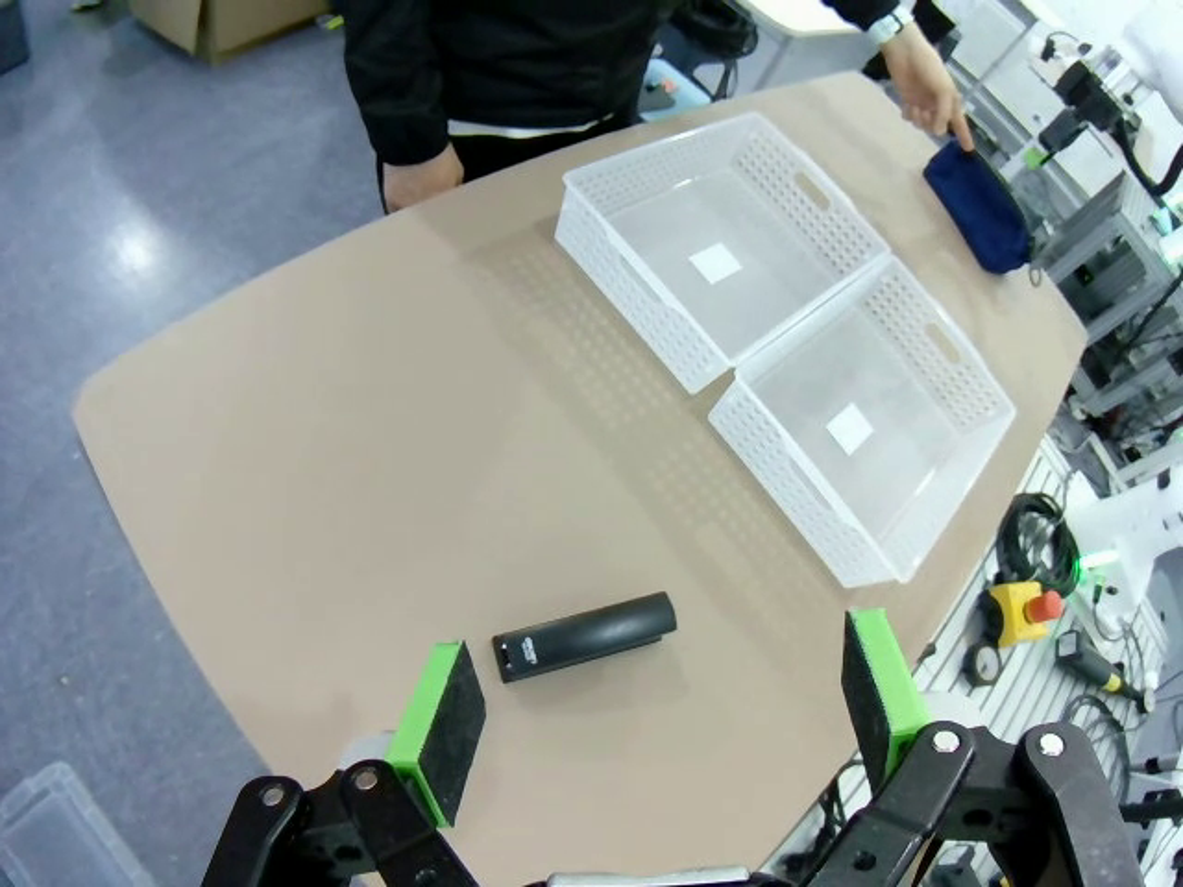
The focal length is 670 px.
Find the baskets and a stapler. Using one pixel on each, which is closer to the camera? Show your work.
Baskets: pixel (618, 279), depth ≈ 54.8 cm
Stapler: pixel (583, 638), depth ≈ 41.6 cm
Compare the depths: 41.6 < 54.8
Answer: stapler
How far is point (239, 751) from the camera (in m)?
1.069
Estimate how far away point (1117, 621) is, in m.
0.801
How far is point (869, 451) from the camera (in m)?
0.611
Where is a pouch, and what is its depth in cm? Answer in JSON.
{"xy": [976, 198], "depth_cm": 81.8}
